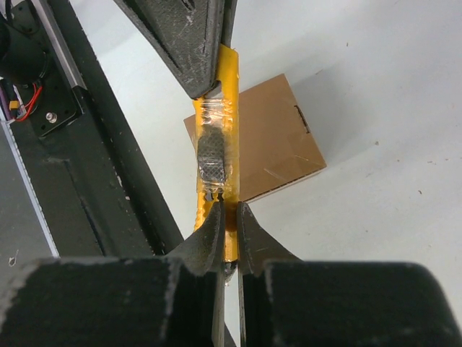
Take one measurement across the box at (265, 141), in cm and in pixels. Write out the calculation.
True size ≈ 10.1 cm
Edge pixels: (243, 92), (285, 185)
Apparent size = √((285 − 243)² + (185 − 92)²) = 102 px
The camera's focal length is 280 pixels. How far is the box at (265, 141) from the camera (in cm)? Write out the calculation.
Depth = focal length × true size / apparent size = 280 × 10.1 / 102 = 27.7 cm
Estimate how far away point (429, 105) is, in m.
0.303
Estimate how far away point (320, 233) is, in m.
0.313
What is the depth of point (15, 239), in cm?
38.2
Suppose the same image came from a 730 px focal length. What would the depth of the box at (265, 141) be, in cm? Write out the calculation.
Depth = focal length × true size / apparent size = 730 × 10.1 / 102 = 72.3 cm
